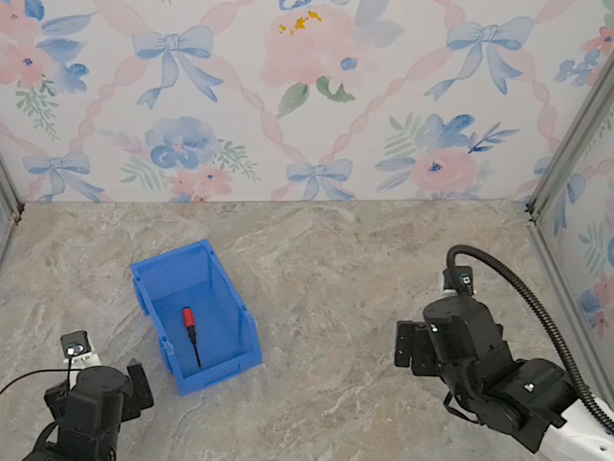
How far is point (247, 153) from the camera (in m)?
1.17
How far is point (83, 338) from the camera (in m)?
0.72
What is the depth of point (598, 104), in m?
1.02
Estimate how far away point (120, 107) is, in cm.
106.9
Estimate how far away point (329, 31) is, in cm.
95.4
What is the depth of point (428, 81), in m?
1.03
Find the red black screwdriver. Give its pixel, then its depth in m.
(189, 318), 1.023 m
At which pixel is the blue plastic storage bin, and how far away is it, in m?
(193, 275), 1.051 m
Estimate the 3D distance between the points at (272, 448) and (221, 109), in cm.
63.4
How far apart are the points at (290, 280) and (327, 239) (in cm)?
13.5
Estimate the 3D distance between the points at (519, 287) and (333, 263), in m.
0.61
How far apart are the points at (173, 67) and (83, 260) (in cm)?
42.5
